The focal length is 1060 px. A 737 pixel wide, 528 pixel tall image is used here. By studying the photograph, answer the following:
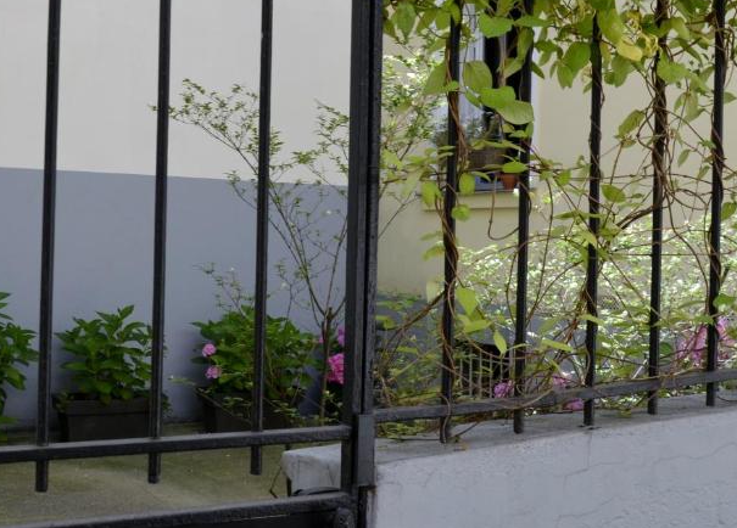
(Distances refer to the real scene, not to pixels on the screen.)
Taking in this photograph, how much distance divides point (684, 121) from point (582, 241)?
0.41 meters

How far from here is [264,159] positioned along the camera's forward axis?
6.36 ft

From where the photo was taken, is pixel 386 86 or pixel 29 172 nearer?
pixel 386 86

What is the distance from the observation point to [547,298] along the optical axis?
9.73 feet

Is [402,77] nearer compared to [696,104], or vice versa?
[696,104]

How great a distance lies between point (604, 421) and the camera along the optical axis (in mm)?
2463

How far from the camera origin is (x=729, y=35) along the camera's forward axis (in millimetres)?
2626

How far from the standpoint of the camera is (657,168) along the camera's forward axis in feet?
8.14

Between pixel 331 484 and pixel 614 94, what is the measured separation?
4.39 m

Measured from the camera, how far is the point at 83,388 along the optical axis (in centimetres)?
593

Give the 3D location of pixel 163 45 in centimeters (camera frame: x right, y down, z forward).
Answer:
(-37, -39, 186)

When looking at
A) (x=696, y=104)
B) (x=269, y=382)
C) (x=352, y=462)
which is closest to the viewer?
(x=352, y=462)

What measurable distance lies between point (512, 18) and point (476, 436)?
0.90 meters

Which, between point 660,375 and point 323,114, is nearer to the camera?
point 660,375

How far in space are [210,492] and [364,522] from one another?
3.28 metres

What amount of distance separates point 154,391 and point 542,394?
0.85 m

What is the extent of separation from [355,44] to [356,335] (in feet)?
1.86

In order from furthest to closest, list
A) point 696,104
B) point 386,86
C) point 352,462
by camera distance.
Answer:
point 386,86 > point 696,104 > point 352,462

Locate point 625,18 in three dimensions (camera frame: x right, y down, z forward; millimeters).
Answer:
(576, -552, 2395)

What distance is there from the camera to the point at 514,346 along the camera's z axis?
7.37 feet

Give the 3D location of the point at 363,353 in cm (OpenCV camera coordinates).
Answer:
(-1, 17, 207)

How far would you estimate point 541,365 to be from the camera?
233 cm

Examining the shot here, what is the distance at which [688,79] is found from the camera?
246 cm
